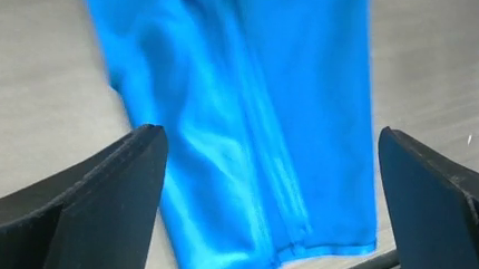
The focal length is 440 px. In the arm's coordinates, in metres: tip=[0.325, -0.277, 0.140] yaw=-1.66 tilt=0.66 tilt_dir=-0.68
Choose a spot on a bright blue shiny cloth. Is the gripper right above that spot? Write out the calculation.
Bright blue shiny cloth: at (232, 30)
Spot straight below the gripper: (192, 53)
Gap right in the image ≈ 0.025 m
Gap up in the image ≈ 0.009 m
Image right, in the arm's axes = (cos(yaw), sin(yaw)) = (cos(-1.66), sin(-1.66)) = (-0.089, -0.996)
Image up, in the arm's axes = (-sin(yaw), cos(yaw)) = (0.996, -0.089)
Move = gap right × image right + gap up × image up = 0.025 × (-0.089, -0.996) + 0.009 × (0.996, -0.089) = (0.007, -0.026) m
New position = tip + move = (0.325, -0.277) + (0.007, -0.026) = (0.332, -0.303) m
Distance to move = √(0.007² + (-0.026)²) = 0.027 m
Lined up (within 0.02 m)? 0.027 ≥ 0.02, so no
